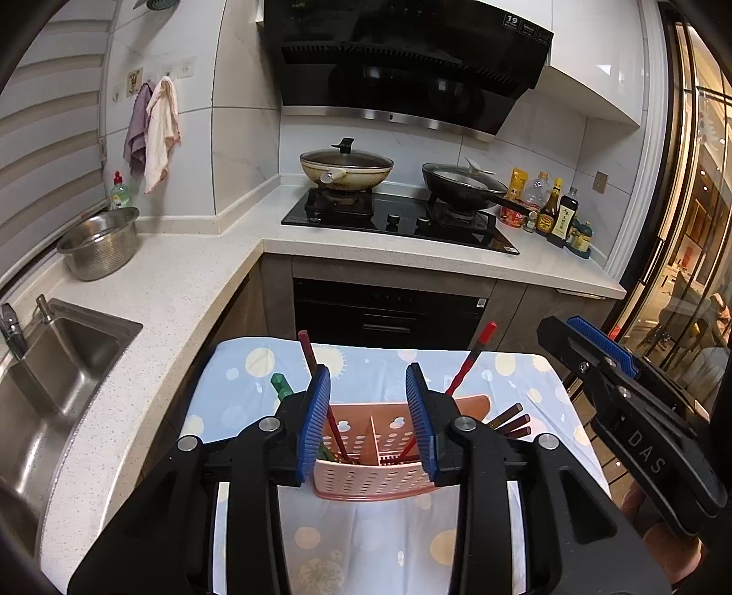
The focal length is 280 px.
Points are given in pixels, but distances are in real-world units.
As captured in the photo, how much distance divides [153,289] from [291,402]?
56.6cm

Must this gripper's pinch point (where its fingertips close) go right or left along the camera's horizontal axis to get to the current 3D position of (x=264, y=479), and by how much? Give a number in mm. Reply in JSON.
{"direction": "left", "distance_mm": 25}

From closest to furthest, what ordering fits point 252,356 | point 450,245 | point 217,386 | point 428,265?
point 217,386 < point 252,356 < point 428,265 < point 450,245

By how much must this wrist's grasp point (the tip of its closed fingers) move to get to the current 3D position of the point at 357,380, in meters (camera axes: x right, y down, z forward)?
(-0.015, 0.096, 0.302)

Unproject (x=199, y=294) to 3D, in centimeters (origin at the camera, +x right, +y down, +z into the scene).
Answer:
(-32.4, -0.5, 47.7)

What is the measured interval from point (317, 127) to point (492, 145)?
772mm

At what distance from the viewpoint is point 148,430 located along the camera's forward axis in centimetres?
26.1

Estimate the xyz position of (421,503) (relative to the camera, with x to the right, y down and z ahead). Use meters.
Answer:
(0.070, 0.264, 0.285)

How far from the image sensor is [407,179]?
1.155 m

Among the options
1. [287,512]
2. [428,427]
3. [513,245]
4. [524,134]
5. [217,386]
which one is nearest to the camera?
[428,427]

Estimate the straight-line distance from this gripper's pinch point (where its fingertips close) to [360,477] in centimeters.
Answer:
16.1

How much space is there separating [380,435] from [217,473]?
261mm

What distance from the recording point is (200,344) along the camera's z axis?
16.59 inches

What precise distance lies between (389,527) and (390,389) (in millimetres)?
216

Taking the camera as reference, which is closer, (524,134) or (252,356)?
(252,356)

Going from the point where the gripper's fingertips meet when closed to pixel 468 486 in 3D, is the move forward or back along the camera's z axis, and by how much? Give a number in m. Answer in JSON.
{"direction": "back", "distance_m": 0.078}

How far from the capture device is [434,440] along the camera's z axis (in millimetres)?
71

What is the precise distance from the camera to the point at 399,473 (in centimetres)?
22.0

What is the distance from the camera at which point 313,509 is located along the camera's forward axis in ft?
0.868

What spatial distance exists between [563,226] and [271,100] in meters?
1.277

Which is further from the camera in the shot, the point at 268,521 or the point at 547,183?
the point at 547,183

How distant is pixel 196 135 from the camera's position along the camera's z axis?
1.748ft

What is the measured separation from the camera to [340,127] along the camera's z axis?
1.029 m

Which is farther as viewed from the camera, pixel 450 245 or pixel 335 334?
pixel 335 334

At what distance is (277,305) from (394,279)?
366mm

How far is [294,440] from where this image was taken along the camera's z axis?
7.4 cm

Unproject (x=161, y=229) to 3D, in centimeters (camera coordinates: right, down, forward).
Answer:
(-61.9, -20.5, 66.7)
